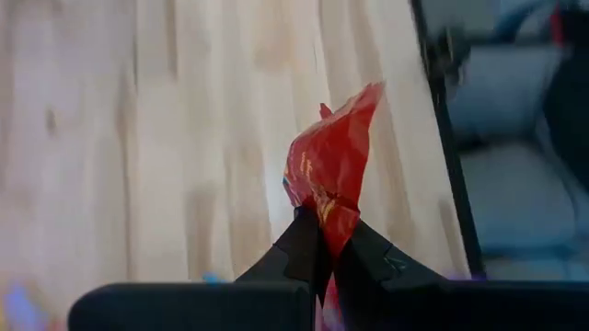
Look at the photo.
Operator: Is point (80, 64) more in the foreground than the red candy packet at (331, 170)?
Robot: no
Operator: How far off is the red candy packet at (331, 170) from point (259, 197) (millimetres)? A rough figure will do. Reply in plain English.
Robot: distance from point (259, 197) to the red candy packet at (331, 170) is roughly 249 millimetres
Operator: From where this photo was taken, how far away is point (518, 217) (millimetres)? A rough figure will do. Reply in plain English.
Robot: In this image, the depth of point (518, 217) is roughly 381 millimetres.
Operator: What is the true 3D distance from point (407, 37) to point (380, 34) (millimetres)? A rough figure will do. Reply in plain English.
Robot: Point (407, 37) and point (380, 34) sit about 39 millimetres from each other.
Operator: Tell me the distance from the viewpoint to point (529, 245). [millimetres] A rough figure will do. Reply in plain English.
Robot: Point (529, 245) sits 375 millimetres from the camera.
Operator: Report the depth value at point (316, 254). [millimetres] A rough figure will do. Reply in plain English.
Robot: The camera depth at point (316, 254) is 71 millimetres.
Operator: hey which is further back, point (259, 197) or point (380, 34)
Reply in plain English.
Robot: Ranking point (259, 197) and point (380, 34) by depth, the farther comes out as point (380, 34).
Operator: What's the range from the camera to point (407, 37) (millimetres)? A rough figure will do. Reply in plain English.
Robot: The camera depth at point (407, 37) is 407 millimetres.
